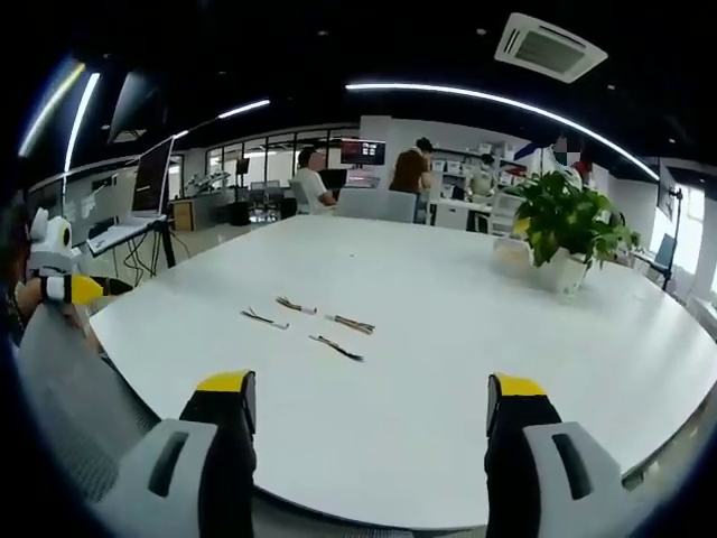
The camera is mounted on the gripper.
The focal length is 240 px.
What's the 3D distance the stand near (x=168, y=244) to the potted plant near (x=560, y=229), in mm? Number only.
=> 1232
What's the 3D distance the spot at (x=438, y=430) to the spot at (x=271, y=443), in mm? Number only.
=> 168
What's the 3D distance the spot at (x=391, y=131) to the spot at (x=366, y=165), in mm? Number only.
=> 2585
What's the 3D distance the spot at (x=403, y=185) to the spot at (x=427, y=418), in mm? Number only.
=> 2623
Which is further into the scene, the spot at (x=366, y=165) or the stand near (x=168, y=244)?
=> spot at (x=366, y=165)
